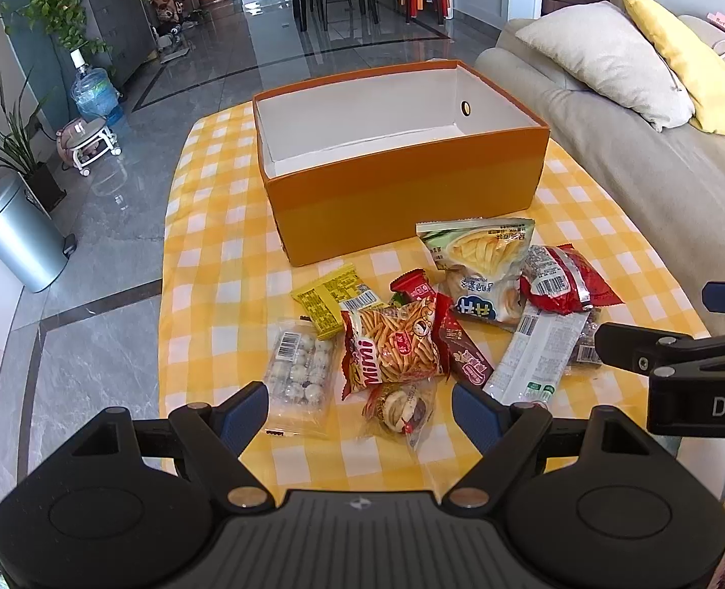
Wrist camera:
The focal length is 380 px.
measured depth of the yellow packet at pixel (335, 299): 33.9 centimetres
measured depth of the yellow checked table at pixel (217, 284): 39.0 centimetres
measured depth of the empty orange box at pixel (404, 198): 35.8 centimetres
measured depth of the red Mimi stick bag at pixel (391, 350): 26.9 centimetres
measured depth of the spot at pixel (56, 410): 73.0 centimetres
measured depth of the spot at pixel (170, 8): 325.9 centimetres
